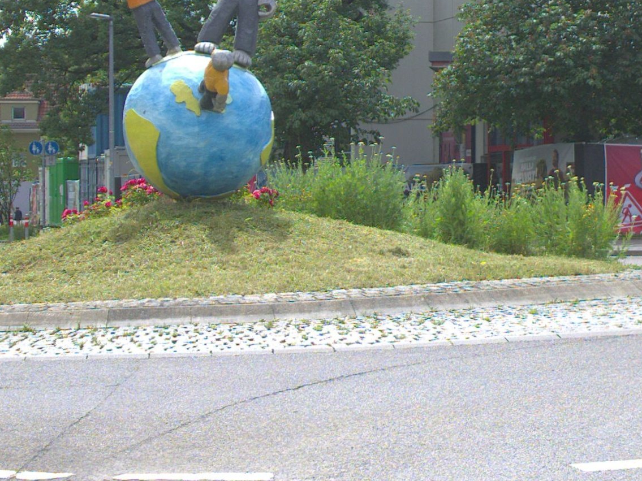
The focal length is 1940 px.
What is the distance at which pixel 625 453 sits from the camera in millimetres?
10325

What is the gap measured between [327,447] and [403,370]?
3638mm

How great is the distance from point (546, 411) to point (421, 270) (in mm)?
8337

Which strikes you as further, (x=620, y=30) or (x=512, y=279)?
(x=620, y=30)

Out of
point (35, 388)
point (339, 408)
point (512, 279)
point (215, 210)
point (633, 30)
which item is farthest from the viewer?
point (633, 30)

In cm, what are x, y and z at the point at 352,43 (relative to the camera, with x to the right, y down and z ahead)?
(77, -480, 4749)

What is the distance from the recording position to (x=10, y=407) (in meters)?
12.5

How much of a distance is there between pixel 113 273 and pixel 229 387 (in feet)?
24.6

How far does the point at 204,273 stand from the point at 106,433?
8981 mm

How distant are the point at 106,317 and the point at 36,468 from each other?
8.04 meters

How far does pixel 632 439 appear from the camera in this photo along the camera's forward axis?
35.7 feet

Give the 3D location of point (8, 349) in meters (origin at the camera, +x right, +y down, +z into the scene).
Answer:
(-2.67, 0.92, 16.62)

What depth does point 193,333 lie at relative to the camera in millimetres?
17089

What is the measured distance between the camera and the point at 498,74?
135 feet

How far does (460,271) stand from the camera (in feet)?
66.9

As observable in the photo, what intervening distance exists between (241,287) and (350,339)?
3.04 meters

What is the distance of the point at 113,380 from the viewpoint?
14.0 meters

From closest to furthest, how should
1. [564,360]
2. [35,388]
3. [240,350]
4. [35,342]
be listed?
[35,388] → [564,360] → [240,350] → [35,342]

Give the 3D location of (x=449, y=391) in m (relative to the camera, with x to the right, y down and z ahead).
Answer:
(0.87, 1.01, 13.00)

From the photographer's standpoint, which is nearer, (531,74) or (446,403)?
(446,403)

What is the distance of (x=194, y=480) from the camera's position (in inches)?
382

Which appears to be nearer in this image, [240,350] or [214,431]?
[214,431]

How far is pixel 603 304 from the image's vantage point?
19187mm
